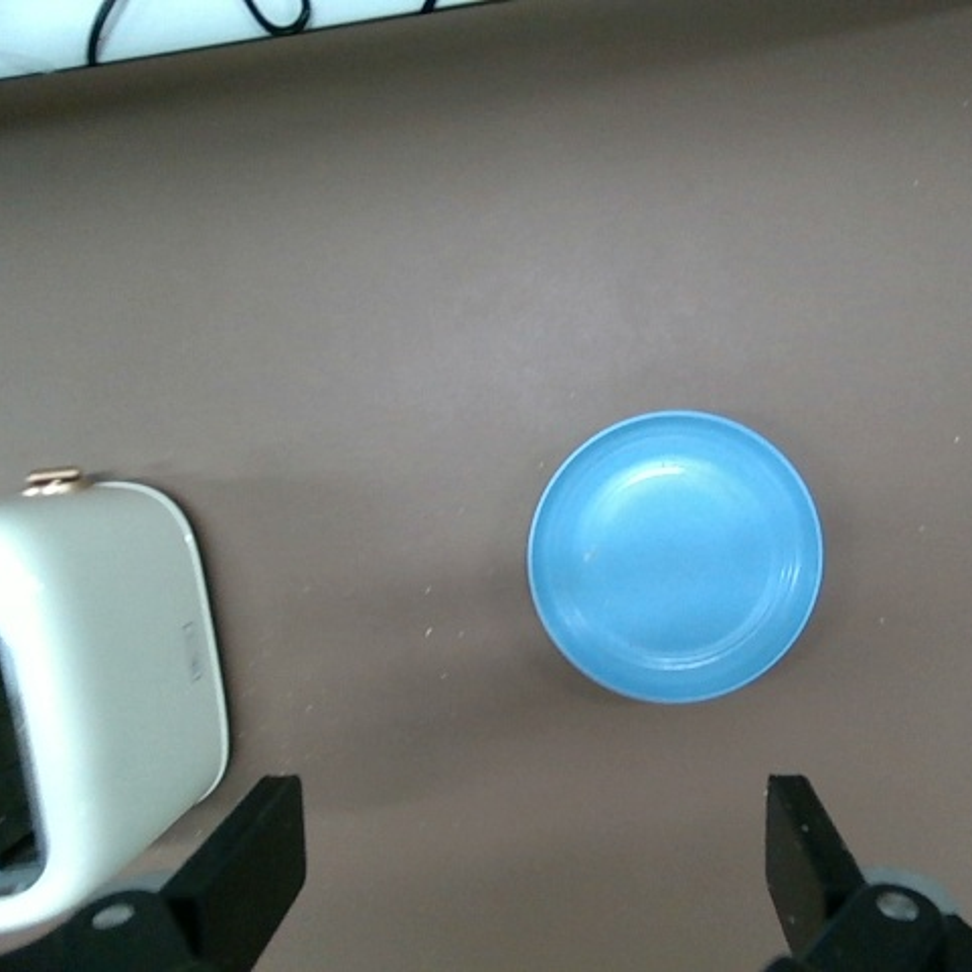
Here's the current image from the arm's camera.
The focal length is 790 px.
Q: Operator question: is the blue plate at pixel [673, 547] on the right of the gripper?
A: yes
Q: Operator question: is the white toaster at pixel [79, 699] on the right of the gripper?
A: no
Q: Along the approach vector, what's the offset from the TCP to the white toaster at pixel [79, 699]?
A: approximately 23.3 centimetres
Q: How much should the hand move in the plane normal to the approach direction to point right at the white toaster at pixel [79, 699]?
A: 25.3 centimetres to the left and 6.5 centimetres down
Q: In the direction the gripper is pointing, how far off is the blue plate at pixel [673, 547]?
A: approximately 38.1 centimetres
